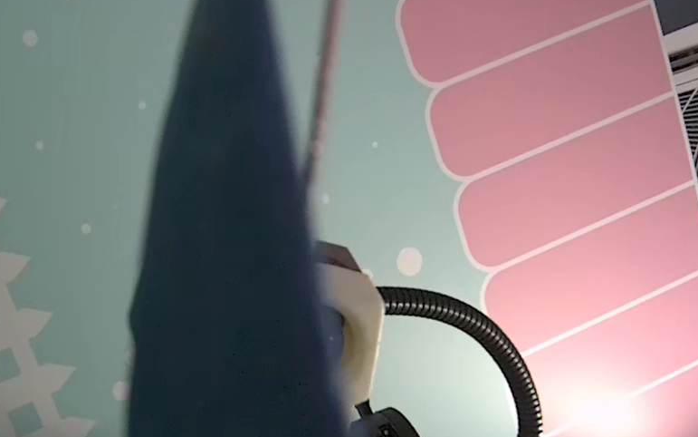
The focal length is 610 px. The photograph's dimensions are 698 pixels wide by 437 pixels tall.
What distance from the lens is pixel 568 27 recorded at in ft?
2.628

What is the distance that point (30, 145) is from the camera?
0.598 metres

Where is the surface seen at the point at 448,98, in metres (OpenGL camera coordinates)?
(0.105, 0.122, -0.750)

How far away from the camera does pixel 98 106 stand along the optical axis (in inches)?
24.52

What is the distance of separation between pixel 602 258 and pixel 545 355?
13.0 cm

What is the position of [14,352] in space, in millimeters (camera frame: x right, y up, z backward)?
(-355, -131, -583)

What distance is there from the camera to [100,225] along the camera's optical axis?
0.618m

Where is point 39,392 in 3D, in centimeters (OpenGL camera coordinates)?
(-33.2, -17.3, -58.9)

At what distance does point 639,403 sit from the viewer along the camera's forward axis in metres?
0.826

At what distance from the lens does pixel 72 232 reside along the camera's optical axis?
60.8 centimetres

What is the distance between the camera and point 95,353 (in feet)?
2.002

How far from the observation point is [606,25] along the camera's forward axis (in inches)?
32.14

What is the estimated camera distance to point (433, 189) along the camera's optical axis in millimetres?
740

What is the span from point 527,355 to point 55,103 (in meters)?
0.607
